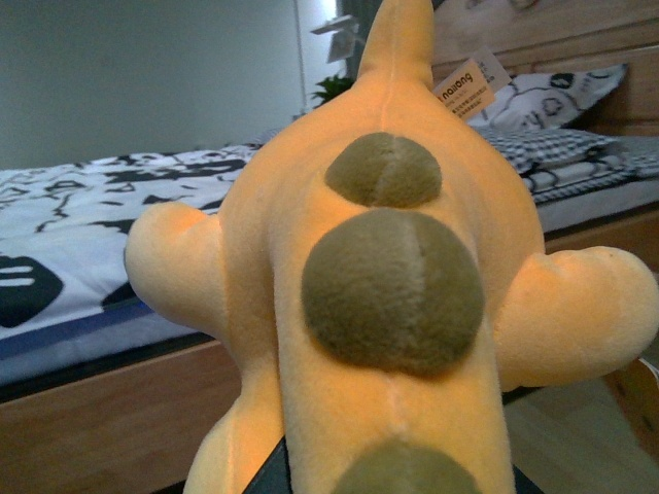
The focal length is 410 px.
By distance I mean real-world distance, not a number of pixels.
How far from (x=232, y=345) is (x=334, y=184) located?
69 millimetres

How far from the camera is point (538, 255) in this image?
0.125 meters

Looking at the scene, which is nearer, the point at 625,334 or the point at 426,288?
the point at 426,288

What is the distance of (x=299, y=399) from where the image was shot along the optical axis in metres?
0.059

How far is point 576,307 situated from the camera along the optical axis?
11.5 cm

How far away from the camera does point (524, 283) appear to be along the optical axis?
0.119 meters

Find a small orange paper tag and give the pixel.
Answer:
(473, 86)

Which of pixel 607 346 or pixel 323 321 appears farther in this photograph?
pixel 607 346

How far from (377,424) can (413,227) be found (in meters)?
0.027

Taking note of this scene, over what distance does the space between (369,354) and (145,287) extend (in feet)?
0.325

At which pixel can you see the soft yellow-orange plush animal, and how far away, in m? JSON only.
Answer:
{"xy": [391, 279], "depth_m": 0.054}

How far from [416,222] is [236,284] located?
2.77 inches

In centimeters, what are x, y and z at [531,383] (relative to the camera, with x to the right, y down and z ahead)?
(6.1, 4.0, 12.3)

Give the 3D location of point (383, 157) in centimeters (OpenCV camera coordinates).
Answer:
(0.9, -1.5, 6.6)

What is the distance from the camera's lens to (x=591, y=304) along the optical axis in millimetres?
115

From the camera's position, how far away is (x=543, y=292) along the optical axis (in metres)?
0.118

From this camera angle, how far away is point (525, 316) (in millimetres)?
117

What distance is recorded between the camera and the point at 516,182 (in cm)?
12.9

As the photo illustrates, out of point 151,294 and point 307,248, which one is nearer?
point 307,248
